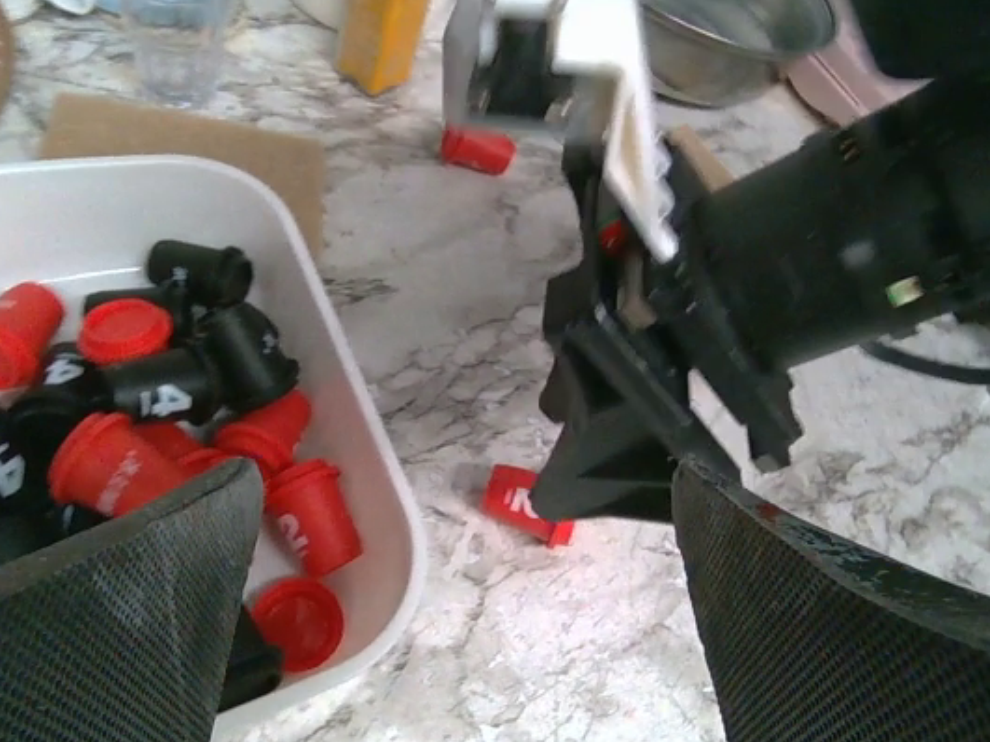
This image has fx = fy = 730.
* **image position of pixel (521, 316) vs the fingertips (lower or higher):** Higher.
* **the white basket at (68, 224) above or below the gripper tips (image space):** Above.
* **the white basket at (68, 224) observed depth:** 33.0 centimetres.
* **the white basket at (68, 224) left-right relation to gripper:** Left.
